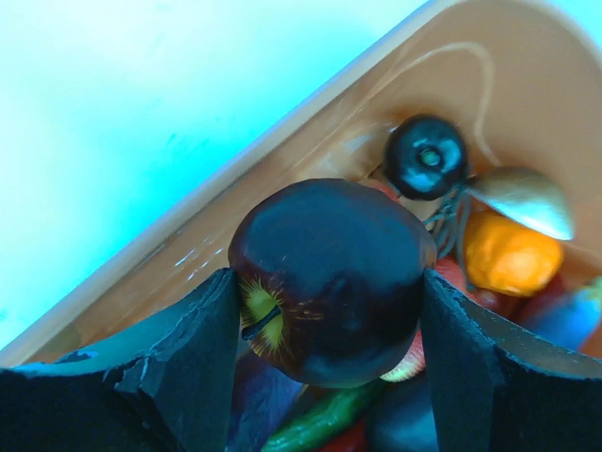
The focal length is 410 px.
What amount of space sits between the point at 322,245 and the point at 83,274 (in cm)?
22.4

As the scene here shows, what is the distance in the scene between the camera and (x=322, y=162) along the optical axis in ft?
0.960

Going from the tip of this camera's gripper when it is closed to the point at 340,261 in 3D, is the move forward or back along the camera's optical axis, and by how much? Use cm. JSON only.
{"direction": "back", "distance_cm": 3.0}

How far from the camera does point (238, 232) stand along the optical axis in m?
0.136

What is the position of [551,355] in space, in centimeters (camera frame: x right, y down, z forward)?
(4.6, 2.4, 7.0)

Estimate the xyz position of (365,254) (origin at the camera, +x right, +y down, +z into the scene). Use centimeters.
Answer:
(1.9, 0.9, 12.0)

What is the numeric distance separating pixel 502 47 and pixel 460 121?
0.072 m

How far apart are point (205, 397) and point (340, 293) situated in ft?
0.145

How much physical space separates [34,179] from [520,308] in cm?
34.1

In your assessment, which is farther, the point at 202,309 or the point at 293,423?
the point at 293,423

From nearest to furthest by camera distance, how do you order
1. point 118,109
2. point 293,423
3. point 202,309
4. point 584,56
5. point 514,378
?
1. point 514,378
2. point 202,309
3. point 584,56
4. point 293,423
5. point 118,109

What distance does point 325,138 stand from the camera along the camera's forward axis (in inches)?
11.31

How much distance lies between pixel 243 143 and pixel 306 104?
151mm

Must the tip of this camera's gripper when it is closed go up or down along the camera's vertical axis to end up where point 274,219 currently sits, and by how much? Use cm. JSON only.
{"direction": "up", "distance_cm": 2.3}

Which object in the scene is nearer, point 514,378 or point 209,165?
point 514,378

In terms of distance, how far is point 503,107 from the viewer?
0.824ft

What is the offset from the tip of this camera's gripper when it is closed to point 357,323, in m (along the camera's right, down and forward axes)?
(0.005, 0.008, -0.031)

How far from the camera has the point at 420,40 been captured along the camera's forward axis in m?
0.203

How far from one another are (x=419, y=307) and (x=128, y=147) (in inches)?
9.70

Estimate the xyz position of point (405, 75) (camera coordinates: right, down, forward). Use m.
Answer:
(0.063, -0.090, 0.242)

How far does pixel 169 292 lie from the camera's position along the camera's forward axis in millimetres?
265

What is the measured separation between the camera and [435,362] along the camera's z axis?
108 mm

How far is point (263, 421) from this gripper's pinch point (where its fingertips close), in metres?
0.120

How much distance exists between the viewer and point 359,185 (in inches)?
5.51

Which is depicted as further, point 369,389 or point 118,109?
point 118,109

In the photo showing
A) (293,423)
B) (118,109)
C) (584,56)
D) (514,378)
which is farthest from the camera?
(118,109)

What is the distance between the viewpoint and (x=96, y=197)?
11.46 inches
